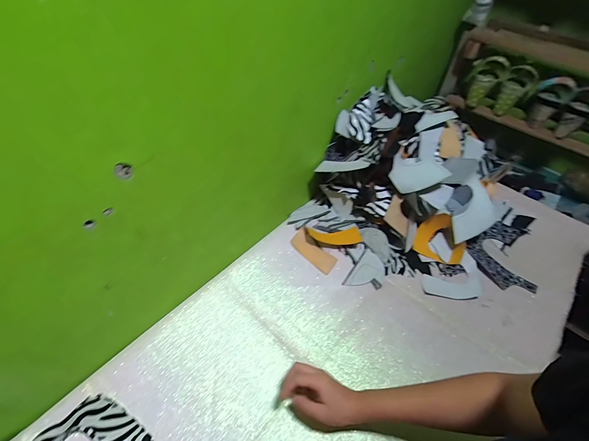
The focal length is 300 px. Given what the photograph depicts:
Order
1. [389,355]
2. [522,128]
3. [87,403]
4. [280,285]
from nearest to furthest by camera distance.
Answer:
[87,403] < [389,355] < [280,285] < [522,128]

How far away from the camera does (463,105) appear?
3.313ft

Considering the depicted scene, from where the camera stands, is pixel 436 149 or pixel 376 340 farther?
pixel 436 149

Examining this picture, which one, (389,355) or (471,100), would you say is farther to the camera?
(471,100)

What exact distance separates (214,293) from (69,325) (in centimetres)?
24.9

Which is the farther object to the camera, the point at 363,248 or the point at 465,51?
the point at 465,51

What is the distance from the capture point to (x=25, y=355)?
396mm

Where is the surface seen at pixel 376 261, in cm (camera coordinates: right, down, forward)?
(18.9, 9.5, 68.6)

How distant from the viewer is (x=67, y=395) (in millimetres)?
493

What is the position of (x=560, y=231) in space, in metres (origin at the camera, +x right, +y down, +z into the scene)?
(0.703, 0.030, 0.788)

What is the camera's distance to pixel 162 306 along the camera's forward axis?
55.0cm

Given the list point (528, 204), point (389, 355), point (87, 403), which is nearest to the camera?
point (87, 403)

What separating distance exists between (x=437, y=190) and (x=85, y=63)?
629 millimetres

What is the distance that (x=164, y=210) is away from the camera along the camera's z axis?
1.429 feet

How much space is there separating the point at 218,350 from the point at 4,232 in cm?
37.5

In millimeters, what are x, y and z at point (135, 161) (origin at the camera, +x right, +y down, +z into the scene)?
(-191, -71, 359)

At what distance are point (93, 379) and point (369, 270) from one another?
1.842 feet

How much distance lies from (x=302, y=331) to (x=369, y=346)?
130mm

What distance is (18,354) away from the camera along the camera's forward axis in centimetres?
38.8

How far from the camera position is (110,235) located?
395mm

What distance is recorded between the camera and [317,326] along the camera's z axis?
1.952 ft

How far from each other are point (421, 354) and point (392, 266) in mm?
192

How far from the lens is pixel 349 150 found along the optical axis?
722mm
